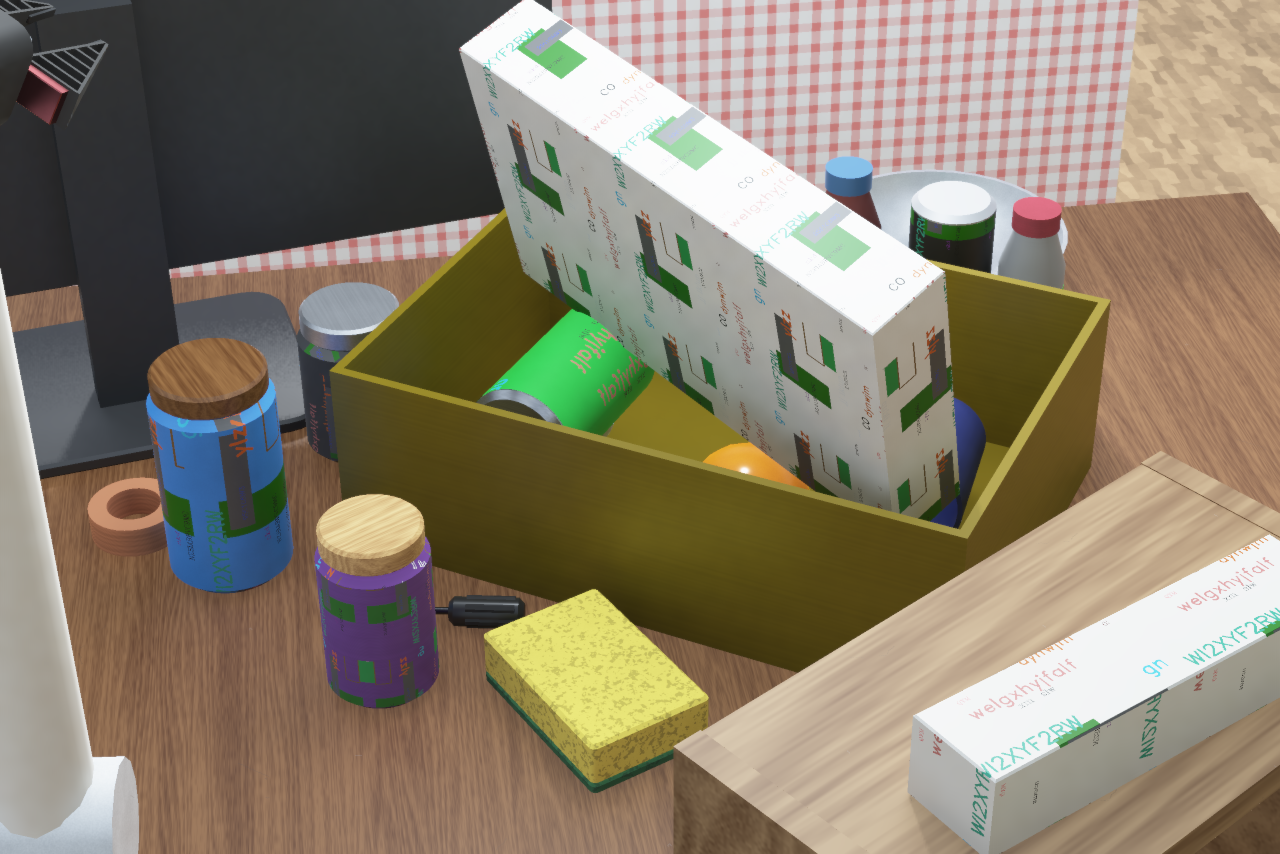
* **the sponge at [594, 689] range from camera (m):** 1.24
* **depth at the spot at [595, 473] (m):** 1.29
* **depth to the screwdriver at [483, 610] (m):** 1.32
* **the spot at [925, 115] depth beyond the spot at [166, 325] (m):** 0.53
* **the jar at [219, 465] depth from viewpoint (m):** 1.31
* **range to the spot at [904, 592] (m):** 1.24
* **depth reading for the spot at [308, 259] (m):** 2.01
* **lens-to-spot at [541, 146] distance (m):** 1.29
